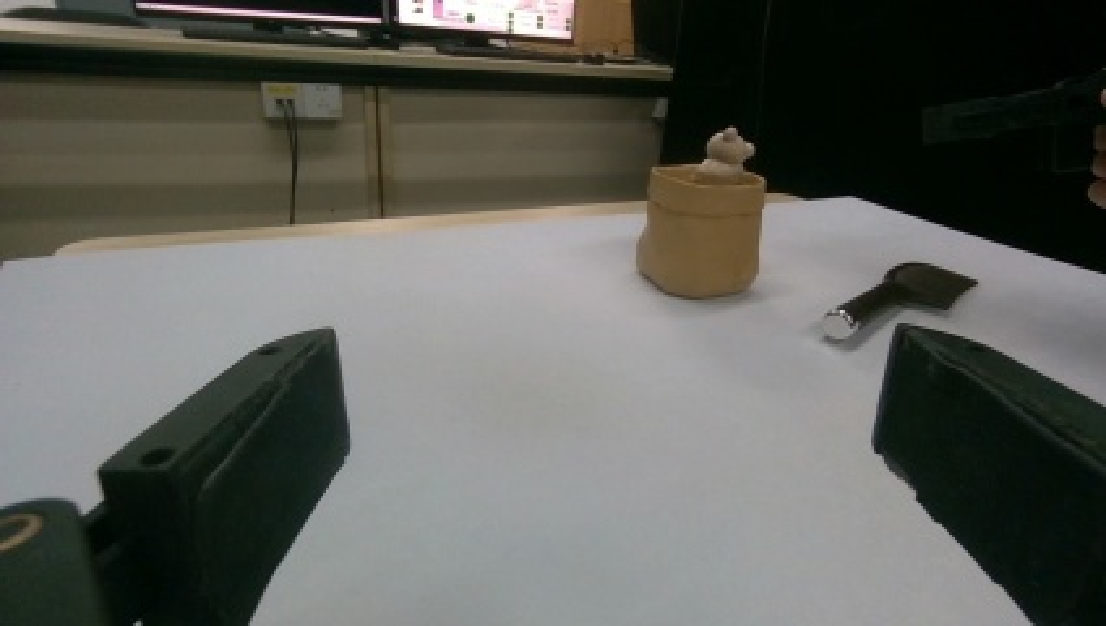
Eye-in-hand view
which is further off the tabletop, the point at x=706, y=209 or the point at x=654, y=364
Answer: the point at x=706, y=209
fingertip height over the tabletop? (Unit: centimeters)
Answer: 10.1 cm
